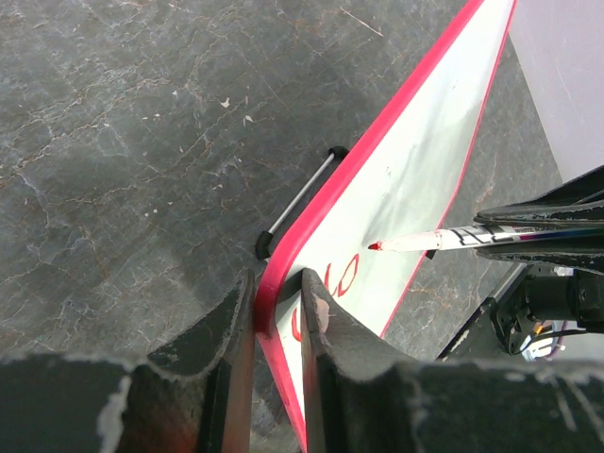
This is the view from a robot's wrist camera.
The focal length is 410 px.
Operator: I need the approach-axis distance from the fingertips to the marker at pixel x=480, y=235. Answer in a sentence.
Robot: The fingertips would draw level with the marker at pixel x=480, y=235 after a forward move of 3.7 cm.
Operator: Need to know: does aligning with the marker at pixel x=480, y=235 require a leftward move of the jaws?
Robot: No.
